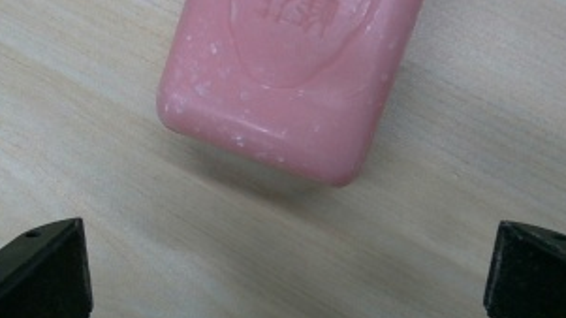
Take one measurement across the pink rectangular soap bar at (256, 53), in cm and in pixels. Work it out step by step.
True size ≈ 5.0 cm
Opposite edges: (178, 28), (386, 97)
Size in pixels = √((386 − 178)² + (97 − 28)²) = 219 px
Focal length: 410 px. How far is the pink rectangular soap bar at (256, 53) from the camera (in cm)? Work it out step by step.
Distance from the camera = focal length × true size ÷ size in pixels = 410 × 5.0 ÷ 219 = 9.4 cm
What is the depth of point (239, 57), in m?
0.09
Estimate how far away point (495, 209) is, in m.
0.12
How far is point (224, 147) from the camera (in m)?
0.10
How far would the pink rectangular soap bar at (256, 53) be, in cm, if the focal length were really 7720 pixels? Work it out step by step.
Distance from the camera = focal length × true size ÷ size in pixels = 7720 × 5.0 ÷ 219 = 176.3 cm
